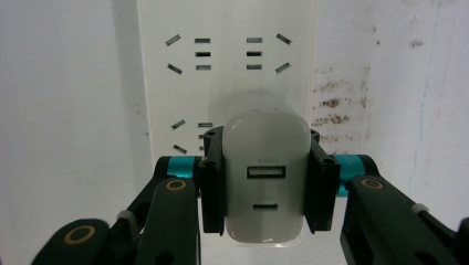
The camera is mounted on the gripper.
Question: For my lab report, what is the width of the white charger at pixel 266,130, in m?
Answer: 0.029 metres

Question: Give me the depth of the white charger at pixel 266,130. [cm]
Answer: 8.2 centimetres

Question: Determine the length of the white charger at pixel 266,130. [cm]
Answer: 7.0 centimetres

